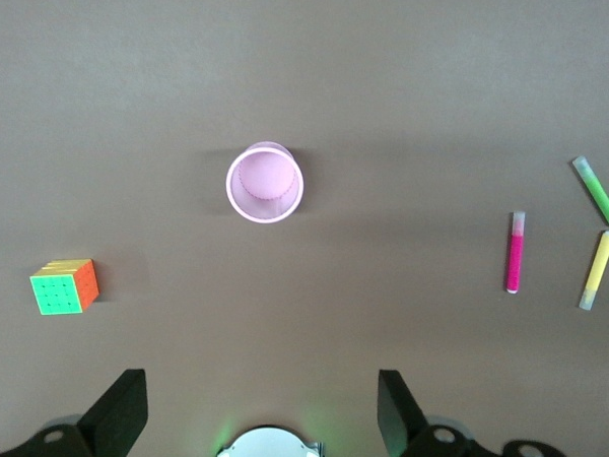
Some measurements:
gripper advance to level with the pink cup ... 39.9 centimetres
the pink cup above/below tool axis (wrist cam) ... Up: 11.7 centimetres
